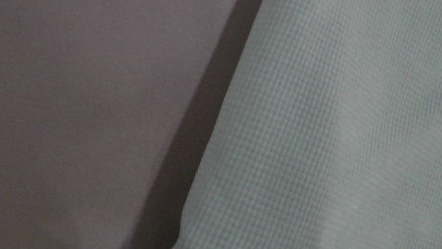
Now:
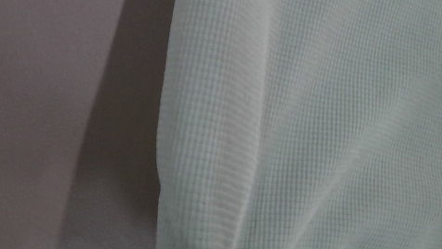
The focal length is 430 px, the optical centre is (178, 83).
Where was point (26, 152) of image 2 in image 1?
[94, 221]
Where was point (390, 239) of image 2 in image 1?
out of view
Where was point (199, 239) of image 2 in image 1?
out of view
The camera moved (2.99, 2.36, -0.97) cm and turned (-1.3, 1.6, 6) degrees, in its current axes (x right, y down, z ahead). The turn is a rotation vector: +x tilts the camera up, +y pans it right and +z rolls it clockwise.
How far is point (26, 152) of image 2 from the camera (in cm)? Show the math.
In image 1: (94, 221)
Lens distortion: small
Without the rotation = (94, 221) rotated by (1.3, -1.6, -6) degrees = (97, 220)
Disparity in x = 97 - 26 = 71 px
Pixels from centre = 97 - 178 = -81 px
Depth = (focal length * move right - pixels from centre * move ahead) / disparity = (430 * 2.99 - (-81) * (-0.97)) / 71 = (1285.7 - 78.57) / 71 = 1207.13 / 71 = 17.0 cm
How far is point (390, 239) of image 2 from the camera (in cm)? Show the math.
In image 1: out of view, so can't triangulate
Estimated depth: about 20.1 cm
